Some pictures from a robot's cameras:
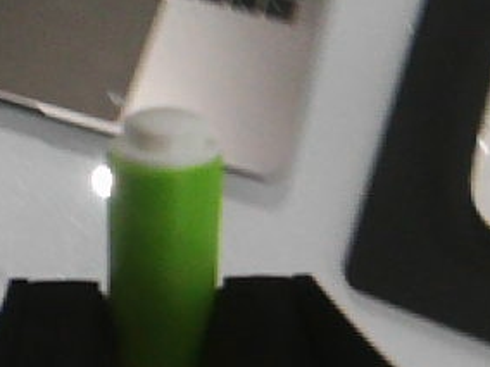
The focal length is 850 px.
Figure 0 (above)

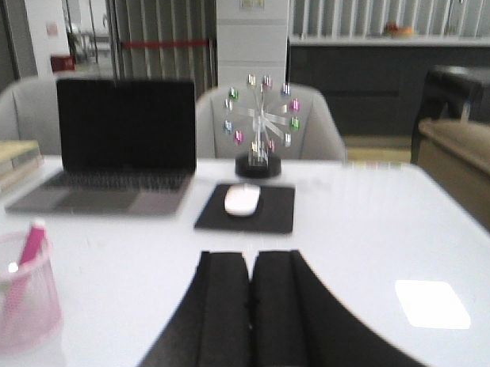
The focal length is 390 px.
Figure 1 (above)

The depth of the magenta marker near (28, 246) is 0.420 m.
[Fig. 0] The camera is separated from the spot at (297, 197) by 0.425 m.
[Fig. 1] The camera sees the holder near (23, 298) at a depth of 0.393 m.
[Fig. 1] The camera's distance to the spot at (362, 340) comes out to 0.077 m.
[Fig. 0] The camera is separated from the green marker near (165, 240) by 0.102 m.
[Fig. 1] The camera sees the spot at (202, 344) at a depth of 0.080 m.
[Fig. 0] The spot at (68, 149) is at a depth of 0.427 m.
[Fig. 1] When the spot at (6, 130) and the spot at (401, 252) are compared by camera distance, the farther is the spot at (6, 130).
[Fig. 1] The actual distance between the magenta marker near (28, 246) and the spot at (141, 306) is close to 0.145 m.
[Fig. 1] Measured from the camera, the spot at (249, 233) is 0.635 m away.
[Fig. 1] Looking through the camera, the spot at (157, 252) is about 0.584 m away.
